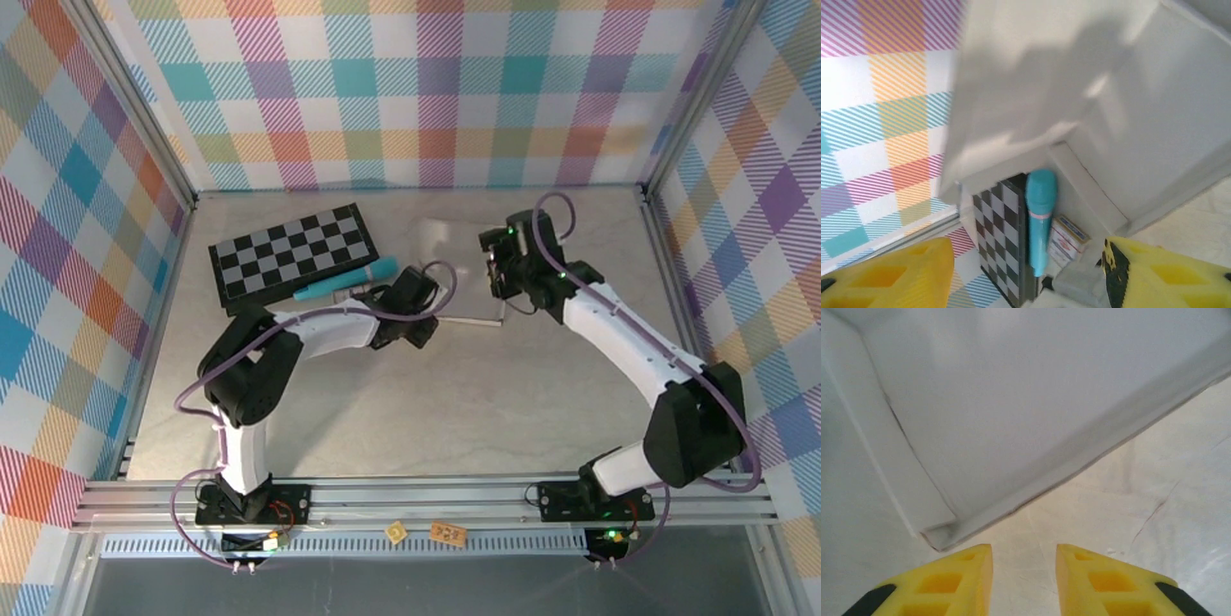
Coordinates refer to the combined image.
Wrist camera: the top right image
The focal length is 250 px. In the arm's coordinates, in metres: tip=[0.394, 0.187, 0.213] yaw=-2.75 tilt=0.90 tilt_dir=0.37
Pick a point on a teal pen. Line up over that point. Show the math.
Teal pen: pixel (1040, 211)
Going straight down, the gripper lands at: (1217, 131)
Offset right in the image ≈ -0.172 m
Offset up in the image ≈ -0.166 m
Image right, in the arm's axes = (cos(yaw), sin(yaw)) = (cos(-2.75), sin(-2.75)) = (-0.924, -0.382)
Image up, in the arm's axes = (-sin(yaw), cos(yaw)) = (0.382, -0.924)
Move = offset right · image right + offset up · image up = -0.172 · (-0.924, -0.382) + (-0.166) · (0.382, -0.924) = (0.096, 0.219) m
Target = tip + move = (0.394, 0.187) + (0.096, 0.219) = (0.490, 0.406) m
Distance to move = √(0.096² + 0.219²) = 0.239 m
Lined up before moving (within 0.02 m)? 0.239 ≥ 0.02, so no
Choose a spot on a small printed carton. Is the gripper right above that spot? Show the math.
Small printed carton: pixel (1069, 236)
Going straight down, the gripper lands at: (1217, 131)
Offset right in the image ≈ -0.129 m
Offset up in the image ≈ -0.194 m
Image right, in the arm's axes = (cos(yaw), sin(yaw)) = (cos(-2.75), sin(-2.75)) = (-0.924, -0.382)
Image up, in the arm's axes = (-sin(yaw), cos(yaw)) = (0.382, -0.924)
Move = offset right · image right + offset up · image up = -0.129 · (-0.924, -0.382) + (-0.194) · (0.382, -0.924) = (0.045, 0.229) m
Target = tip + move = (0.394, 0.187) + (0.045, 0.229) = (0.439, 0.416) m
Distance to move = √(0.045² + 0.229²) = 0.233 m
Lined up (within 0.02 m)? 0.233 ≥ 0.02, so no
